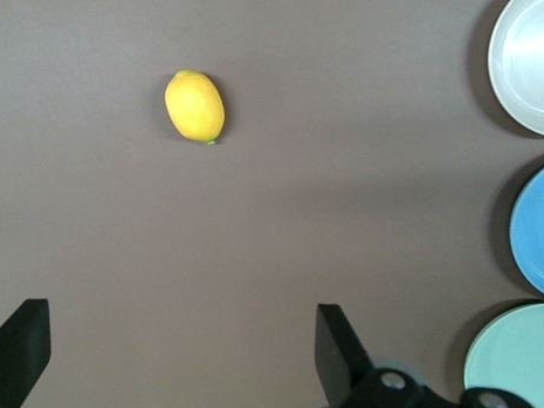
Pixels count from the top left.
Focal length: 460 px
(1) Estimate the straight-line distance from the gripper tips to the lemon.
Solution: 0.372 m.
